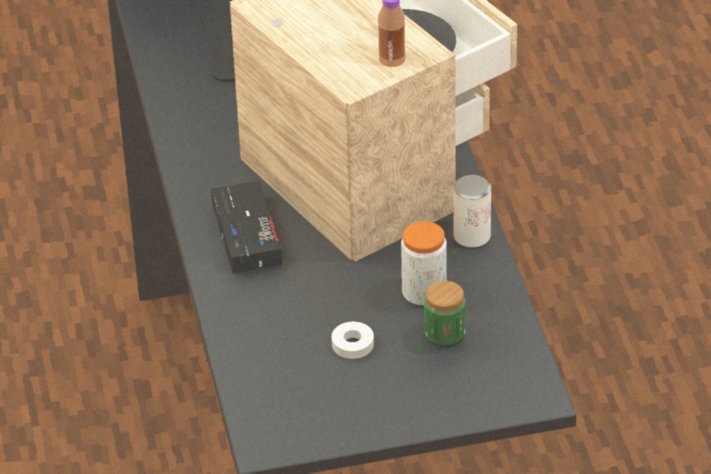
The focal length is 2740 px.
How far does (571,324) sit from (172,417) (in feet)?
2.982

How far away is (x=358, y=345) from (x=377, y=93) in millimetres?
433

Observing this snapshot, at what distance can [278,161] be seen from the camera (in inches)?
195.87

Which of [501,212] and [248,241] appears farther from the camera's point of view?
[501,212]

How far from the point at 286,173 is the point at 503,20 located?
19.22 inches

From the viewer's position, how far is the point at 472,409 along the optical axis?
4.606 m

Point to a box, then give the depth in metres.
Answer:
(246,227), 4.908 metres

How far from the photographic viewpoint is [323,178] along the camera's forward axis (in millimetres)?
4849

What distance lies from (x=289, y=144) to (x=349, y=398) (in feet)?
1.733

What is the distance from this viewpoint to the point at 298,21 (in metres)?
4.830

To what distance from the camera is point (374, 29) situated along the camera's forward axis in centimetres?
480.6

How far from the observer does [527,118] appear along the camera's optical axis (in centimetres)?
658.3

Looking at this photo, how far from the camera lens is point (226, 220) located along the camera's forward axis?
4.923m

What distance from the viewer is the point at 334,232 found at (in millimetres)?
4902

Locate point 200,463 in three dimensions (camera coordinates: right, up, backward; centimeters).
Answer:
(-32.6, -47.5, -575.7)

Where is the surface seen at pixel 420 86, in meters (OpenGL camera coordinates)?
(0.112, 0.260, -4.735)

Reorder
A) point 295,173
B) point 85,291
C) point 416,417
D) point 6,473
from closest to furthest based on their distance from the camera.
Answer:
point 416,417 < point 295,173 < point 6,473 < point 85,291

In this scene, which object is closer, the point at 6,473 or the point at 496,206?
the point at 6,473
